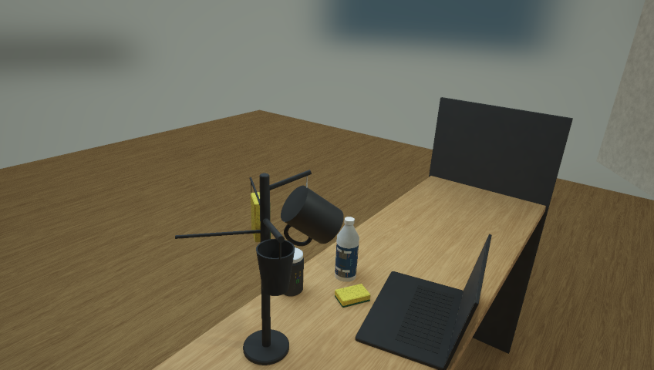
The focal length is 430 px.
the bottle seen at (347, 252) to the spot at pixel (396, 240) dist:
0.35 meters.
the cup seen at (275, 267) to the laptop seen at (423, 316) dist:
0.57 meters.
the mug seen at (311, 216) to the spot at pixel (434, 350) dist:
0.49 meters.
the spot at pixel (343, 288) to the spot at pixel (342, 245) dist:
0.13 meters.
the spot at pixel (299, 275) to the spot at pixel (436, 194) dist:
1.00 meters.
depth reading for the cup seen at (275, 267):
0.83 meters.
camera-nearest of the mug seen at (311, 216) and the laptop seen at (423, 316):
The mug.
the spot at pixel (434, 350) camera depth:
1.09 meters.
